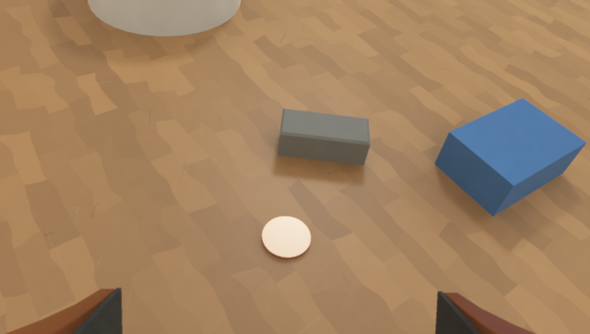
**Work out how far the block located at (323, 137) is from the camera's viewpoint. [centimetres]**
22.9

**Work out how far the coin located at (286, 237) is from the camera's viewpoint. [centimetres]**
20.4

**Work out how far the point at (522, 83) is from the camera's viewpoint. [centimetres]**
31.0

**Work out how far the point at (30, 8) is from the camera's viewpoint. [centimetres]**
31.2

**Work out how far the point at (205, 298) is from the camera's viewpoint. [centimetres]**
18.3

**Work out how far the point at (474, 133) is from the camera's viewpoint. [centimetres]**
23.2

